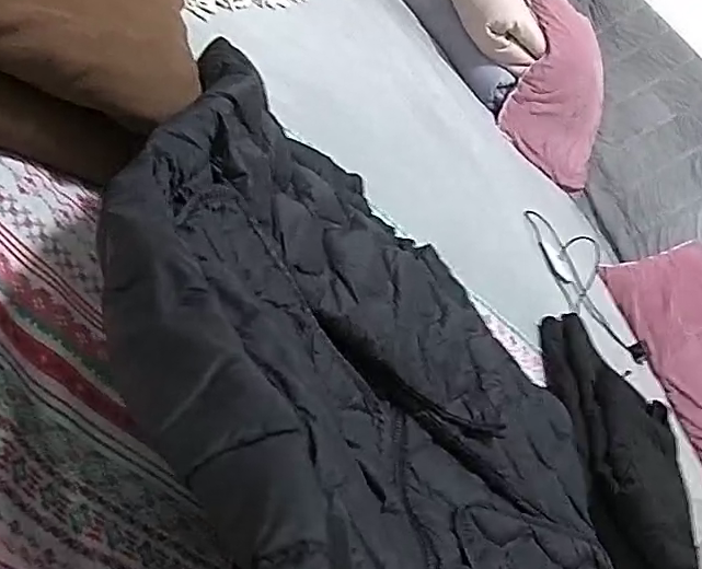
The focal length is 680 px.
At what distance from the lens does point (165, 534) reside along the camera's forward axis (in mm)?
282

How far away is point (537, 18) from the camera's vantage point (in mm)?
1859

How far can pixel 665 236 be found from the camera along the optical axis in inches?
77.06

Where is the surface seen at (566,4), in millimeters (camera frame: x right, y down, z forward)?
(697, -905, 1959)

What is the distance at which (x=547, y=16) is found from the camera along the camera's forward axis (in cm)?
186.7

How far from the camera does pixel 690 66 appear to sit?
2038mm

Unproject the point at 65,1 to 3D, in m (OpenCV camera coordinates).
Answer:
(-0.170, -0.180, 0.364)

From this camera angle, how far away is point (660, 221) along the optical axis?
1.97m

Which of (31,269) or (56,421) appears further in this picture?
(31,269)

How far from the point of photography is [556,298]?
124.7 centimetres

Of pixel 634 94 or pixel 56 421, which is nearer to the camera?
pixel 56 421

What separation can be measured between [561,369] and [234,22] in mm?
640

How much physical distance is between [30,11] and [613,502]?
2.369 feet

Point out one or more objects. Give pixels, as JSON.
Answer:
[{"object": "dark coat", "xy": [370, 373]}]

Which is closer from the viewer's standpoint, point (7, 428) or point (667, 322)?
point (7, 428)

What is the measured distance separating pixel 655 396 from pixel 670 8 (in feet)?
4.99

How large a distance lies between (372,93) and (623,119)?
1.36 meters

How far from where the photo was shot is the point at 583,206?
2096mm
